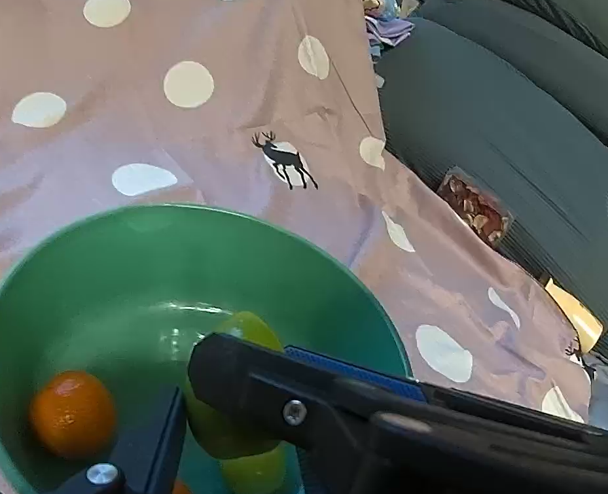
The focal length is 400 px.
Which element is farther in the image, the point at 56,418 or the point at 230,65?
the point at 230,65

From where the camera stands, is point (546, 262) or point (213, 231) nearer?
point (213, 231)

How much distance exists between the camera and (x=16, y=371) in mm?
144

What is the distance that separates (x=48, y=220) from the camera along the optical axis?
28.7 centimetres

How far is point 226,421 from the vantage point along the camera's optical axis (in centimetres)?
9.6

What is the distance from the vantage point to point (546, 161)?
592 millimetres

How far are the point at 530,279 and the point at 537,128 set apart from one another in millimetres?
288

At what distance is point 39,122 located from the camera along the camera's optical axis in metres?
0.370

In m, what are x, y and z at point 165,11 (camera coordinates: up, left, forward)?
(0.347, 0.181, 0.482)

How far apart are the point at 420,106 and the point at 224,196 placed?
428mm

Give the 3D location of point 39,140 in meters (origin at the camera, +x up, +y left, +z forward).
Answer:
(0.127, 0.280, 0.359)

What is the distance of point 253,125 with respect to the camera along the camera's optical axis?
1.694 feet

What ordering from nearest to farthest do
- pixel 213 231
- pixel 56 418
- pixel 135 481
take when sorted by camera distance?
1. pixel 135 481
2. pixel 56 418
3. pixel 213 231

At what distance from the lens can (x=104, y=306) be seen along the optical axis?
21.8 cm

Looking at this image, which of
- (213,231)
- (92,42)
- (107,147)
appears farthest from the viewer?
(92,42)

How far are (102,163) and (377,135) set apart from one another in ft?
1.414

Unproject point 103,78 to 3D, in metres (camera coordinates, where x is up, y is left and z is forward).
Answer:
(0.228, 0.247, 0.440)

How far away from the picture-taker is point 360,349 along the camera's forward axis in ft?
0.727

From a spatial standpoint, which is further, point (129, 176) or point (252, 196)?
point (252, 196)

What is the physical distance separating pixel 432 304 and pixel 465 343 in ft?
0.184

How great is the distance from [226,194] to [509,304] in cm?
39.8

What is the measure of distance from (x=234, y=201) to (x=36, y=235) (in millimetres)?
202

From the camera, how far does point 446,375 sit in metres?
0.332
